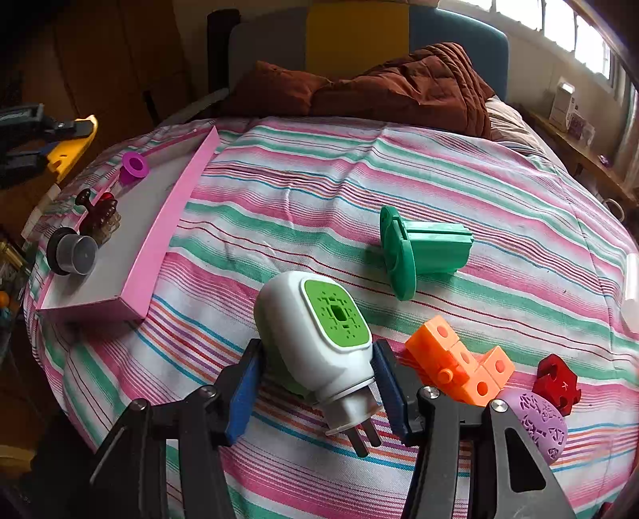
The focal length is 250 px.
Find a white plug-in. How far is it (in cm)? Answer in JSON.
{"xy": [316, 339], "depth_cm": 9.1}
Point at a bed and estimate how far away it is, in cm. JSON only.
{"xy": [499, 191], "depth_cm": 22.0}
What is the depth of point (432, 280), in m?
0.16
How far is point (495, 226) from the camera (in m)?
0.19
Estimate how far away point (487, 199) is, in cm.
21.1
